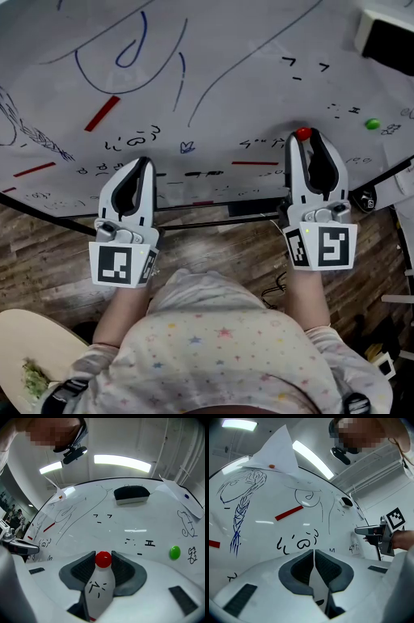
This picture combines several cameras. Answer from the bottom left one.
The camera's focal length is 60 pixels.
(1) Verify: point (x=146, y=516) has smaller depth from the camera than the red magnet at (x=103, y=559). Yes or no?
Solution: no
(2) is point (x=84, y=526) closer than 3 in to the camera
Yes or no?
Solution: no
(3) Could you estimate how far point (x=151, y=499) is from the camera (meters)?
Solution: Point (x=151, y=499) sits about 0.175 m away.
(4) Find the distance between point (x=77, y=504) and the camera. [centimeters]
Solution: 25.9 cm, roughly.
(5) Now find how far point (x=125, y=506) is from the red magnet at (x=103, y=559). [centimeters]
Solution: Approximately 16.1 cm.
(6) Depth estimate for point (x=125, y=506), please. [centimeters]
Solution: That's 18.4 cm.
